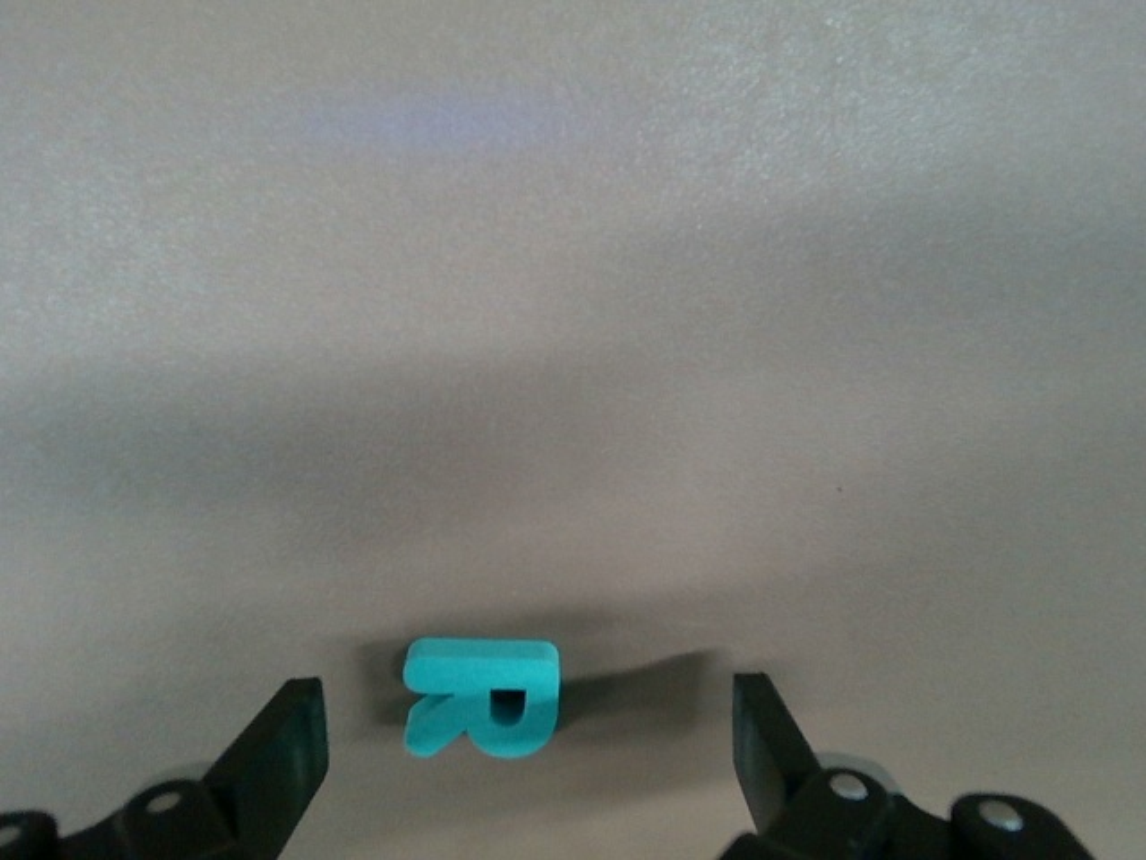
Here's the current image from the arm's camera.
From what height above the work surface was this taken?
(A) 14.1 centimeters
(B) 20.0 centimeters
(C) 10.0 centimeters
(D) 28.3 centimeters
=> (A)
